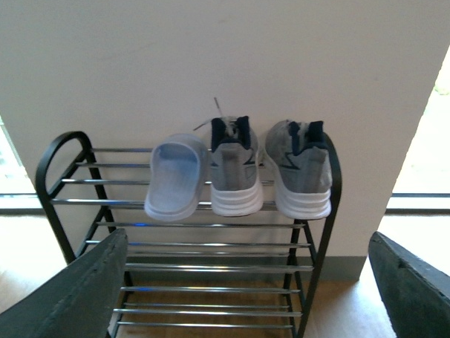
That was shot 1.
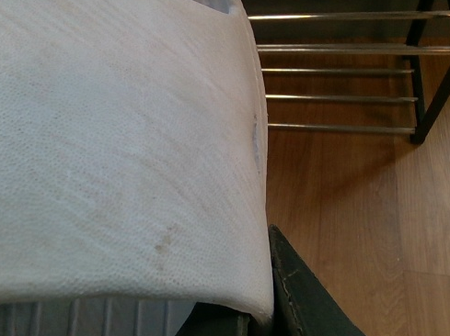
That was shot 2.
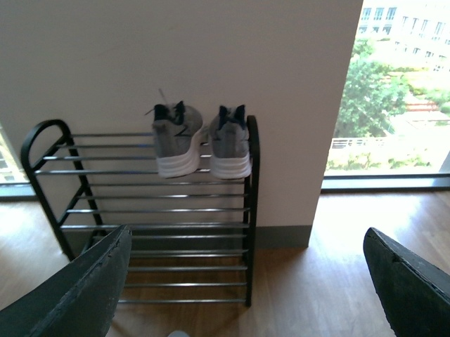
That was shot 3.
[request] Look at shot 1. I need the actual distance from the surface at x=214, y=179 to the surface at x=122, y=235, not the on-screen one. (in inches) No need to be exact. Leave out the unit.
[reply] 12
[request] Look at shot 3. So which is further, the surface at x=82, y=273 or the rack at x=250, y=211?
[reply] rack at x=250, y=211
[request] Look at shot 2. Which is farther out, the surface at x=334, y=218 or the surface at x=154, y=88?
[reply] surface at x=334, y=218
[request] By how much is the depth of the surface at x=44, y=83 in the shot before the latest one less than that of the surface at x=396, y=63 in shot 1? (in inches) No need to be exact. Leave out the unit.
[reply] 18
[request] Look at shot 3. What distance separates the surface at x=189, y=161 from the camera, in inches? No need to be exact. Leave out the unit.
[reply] 20
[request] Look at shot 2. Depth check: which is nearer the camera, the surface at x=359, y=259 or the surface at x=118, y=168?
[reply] surface at x=118, y=168
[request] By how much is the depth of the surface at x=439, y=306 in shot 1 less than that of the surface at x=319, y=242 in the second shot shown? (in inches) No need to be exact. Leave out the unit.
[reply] 19
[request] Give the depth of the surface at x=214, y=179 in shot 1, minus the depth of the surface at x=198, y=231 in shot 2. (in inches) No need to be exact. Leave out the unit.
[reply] 13
